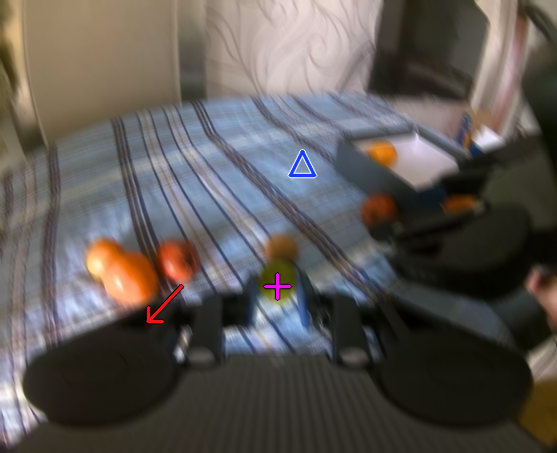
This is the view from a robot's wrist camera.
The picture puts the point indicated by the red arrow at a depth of 77 mm.
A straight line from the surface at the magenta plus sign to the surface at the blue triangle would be 186 mm long.
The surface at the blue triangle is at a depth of 304 mm.
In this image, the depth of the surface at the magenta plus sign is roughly 154 mm.
